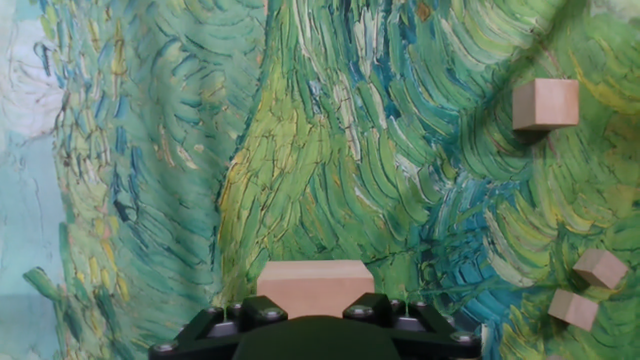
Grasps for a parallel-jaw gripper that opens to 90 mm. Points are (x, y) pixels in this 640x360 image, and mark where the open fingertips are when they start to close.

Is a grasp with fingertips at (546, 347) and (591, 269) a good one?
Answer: No

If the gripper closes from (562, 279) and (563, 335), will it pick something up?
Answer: Yes

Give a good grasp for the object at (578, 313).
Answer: [[559, 278], [573, 337]]

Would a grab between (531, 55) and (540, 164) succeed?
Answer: Yes

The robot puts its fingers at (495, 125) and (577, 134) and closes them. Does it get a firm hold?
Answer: Yes

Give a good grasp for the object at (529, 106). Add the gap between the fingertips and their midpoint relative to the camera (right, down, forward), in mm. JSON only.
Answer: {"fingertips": [[534, 69], [540, 150]], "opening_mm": 59, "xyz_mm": [154, -48, 326]}

